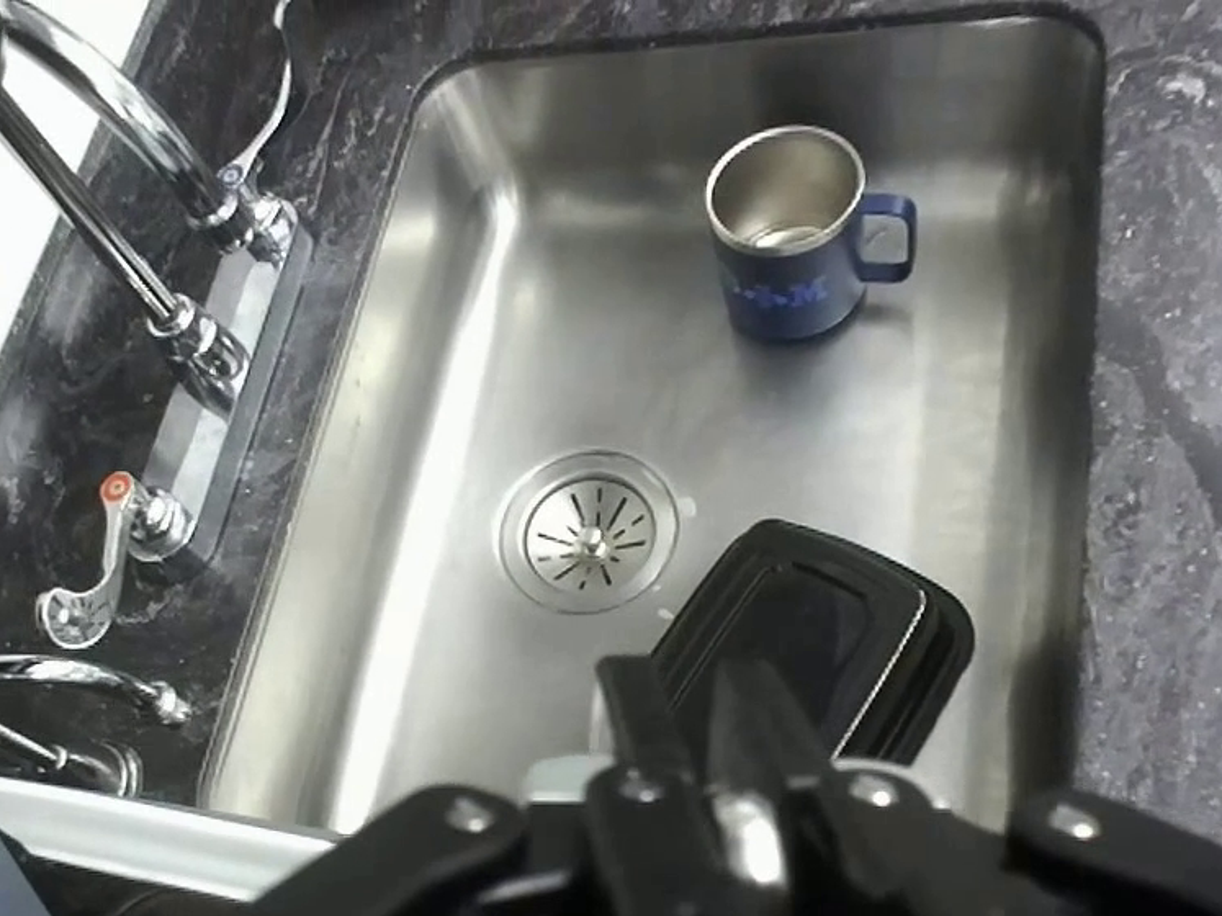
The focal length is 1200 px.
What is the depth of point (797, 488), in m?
0.756
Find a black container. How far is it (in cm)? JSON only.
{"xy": [825, 624], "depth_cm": 67.5}
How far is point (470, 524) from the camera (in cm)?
81.9
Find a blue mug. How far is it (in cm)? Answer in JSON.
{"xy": [792, 278], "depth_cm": 73.3}
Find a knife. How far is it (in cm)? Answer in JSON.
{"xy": [753, 839], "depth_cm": 12.9}
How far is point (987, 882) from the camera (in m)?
0.104
